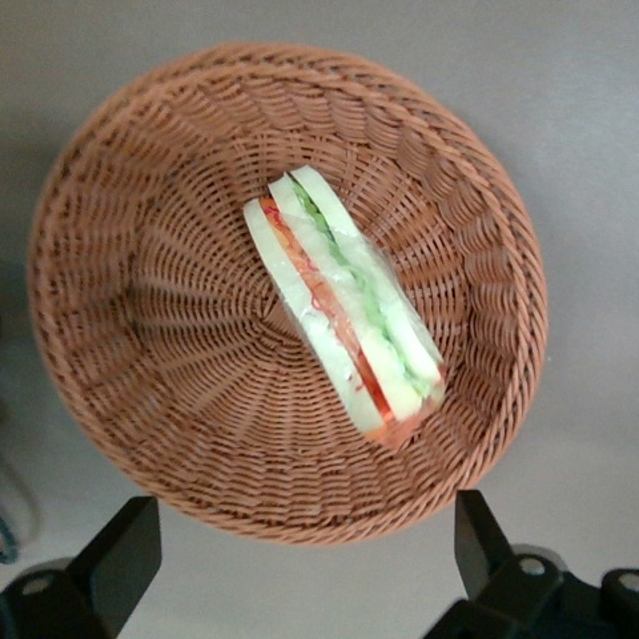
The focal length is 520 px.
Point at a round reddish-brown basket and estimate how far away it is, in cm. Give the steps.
Position in the image: (104, 213)
Endpoints: (81, 128), (496, 460)
Apparent span = √((496 − 81)² + (460 − 128)²) = 531 px
Real span ≈ 28.8 cm
Distance = focal length × real span / apparent span = 520 × 28.8 / 531 = 28.2 cm
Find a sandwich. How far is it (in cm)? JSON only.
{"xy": [345, 321], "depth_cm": 26.1}
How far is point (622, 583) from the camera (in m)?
0.101
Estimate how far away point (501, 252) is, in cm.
27.5
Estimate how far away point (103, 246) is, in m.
0.308
